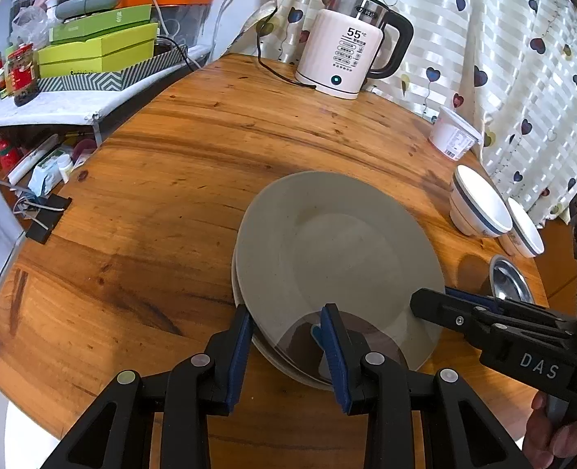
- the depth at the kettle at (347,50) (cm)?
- Roughly 37.3 cm
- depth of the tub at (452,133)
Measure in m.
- Roughly 0.409 m
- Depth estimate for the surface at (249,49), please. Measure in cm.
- Roughly 54.5 cm
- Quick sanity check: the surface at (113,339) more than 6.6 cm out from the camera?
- Yes
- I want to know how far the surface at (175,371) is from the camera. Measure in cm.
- Roughly 6.7 cm
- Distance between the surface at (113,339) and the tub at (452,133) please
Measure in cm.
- Roughly 60.0 cm
